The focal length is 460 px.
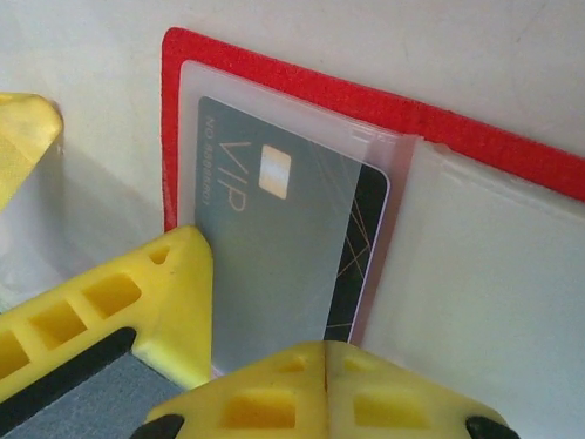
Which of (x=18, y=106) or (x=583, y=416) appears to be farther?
(x=18, y=106)

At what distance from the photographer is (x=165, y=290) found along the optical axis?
0.346 feet

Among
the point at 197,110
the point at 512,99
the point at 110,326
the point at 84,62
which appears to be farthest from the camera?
the point at 84,62

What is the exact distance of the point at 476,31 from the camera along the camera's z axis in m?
0.075

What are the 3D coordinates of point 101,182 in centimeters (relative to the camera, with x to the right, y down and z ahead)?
(-7.1, -1.4, 17.6)

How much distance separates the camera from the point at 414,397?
0.071 meters

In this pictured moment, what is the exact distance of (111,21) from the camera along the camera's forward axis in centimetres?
14.0

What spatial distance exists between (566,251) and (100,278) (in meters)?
0.095

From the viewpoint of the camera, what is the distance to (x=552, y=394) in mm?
86

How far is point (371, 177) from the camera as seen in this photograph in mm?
95

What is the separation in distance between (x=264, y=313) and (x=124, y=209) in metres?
0.072

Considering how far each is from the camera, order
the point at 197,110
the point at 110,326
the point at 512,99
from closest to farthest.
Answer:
the point at 512,99 → the point at 110,326 → the point at 197,110

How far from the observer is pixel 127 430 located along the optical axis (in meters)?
0.100

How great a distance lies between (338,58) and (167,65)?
0.057 metres

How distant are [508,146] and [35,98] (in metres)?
0.167

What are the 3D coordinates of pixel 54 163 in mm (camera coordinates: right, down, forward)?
(-99, -23, 197)

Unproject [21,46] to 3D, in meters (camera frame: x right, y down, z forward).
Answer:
(-0.105, -0.068, 0.182)

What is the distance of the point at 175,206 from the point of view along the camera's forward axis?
0.146m

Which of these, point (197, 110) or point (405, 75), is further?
point (197, 110)

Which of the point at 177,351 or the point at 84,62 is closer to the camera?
the point at 177,351

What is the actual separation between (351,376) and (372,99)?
2.06 inches

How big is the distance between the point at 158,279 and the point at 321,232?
39 mm

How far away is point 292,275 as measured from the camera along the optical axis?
0.120 meters
